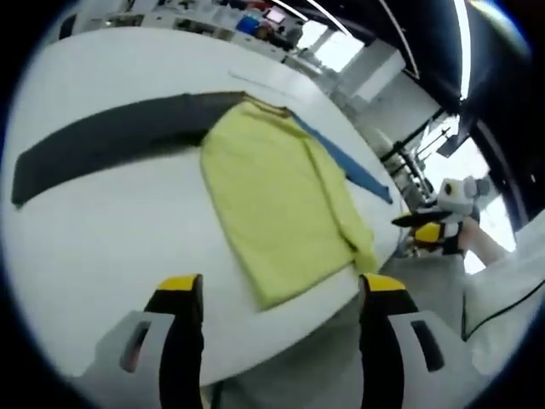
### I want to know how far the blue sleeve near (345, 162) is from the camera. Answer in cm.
46.4

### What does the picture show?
A long-sleeved garment lies spread on a white table in a bright indoor workspace, with gripper jaws in the foreground and another gripper at the right.

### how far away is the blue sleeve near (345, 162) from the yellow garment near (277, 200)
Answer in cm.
31.2

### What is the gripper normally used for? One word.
Grasping

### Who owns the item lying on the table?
The photo can't tell who owns it.

